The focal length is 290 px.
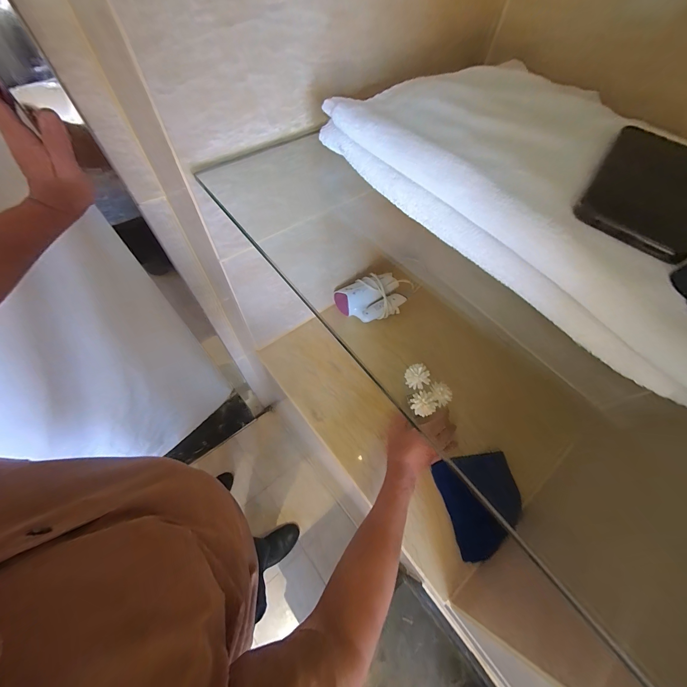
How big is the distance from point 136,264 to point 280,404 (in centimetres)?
102.3

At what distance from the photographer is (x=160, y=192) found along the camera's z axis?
1.594 feet

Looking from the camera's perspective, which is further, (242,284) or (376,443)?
(376,443)

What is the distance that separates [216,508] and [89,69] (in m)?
0.57

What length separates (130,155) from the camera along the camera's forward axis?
0.43 meters

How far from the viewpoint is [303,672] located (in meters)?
0.26

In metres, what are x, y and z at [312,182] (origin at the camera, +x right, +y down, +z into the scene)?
(-0.046, -0.237, 0.425)

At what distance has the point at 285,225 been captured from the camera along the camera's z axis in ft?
1.50

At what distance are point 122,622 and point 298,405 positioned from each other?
1.505 ft

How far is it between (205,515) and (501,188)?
0.47 metres

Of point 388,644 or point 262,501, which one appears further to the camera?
point 262,501

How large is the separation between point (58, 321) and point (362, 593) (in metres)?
0.72

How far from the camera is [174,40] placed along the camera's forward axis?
0.24 metres

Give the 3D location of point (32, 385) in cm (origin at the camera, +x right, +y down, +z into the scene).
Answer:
(-65.2, 8.8, 60.5)

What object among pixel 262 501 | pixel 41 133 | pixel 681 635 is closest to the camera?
pixel 681 635

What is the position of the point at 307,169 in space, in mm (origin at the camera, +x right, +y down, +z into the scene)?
(-51, -241, 402)

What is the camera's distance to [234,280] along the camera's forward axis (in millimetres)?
480

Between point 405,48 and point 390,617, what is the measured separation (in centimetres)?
101.9

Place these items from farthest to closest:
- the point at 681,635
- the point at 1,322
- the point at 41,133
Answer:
the point at 1,322, the point at 41,133, the point at 681,635

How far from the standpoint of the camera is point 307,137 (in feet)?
1.20

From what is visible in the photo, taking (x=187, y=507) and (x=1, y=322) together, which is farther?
(x=1, y=322)

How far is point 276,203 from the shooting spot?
1.376 feet

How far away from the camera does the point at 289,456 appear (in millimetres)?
1363
